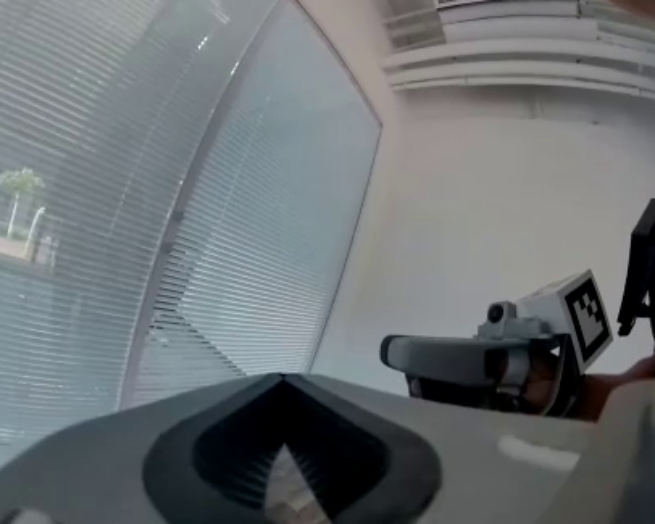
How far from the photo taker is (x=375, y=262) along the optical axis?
1.70 meters

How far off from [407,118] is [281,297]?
5.905 ft

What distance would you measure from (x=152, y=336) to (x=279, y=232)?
656 millimetres

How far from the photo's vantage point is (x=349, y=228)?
1.52 m

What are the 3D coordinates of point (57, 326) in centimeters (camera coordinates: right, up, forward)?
(-71.3, -19.0, 40.4)

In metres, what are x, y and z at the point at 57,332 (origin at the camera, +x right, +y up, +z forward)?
(-0.716, -0.209, 0.403)

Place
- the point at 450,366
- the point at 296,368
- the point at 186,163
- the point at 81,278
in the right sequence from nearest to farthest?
the point at 450,366, the point at 81,278, the point at 186,163, the point at 296,368

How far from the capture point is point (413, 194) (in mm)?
1706

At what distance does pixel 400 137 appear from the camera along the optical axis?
1.86 meters

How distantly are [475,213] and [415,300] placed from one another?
0.69m

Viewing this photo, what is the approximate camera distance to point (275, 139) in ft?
3.03

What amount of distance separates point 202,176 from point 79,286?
50.9cm

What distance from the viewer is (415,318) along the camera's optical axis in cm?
150.7

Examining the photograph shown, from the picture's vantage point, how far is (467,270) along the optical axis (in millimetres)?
1459

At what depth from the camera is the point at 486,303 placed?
137.5cm

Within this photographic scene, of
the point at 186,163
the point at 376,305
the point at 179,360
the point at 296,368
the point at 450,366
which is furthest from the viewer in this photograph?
the point at 376,305

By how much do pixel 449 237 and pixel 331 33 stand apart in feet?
4.64

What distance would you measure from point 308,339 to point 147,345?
90.5cm

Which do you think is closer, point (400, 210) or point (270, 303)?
point (270, 303)

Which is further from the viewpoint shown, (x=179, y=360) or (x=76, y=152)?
(x=179, y=360)

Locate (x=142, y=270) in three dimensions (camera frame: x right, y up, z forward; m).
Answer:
(-0.546, -0.029, 0.597)

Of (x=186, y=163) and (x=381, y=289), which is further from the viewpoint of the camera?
(x=381, y=289)

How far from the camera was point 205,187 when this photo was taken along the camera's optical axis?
2.374 feet
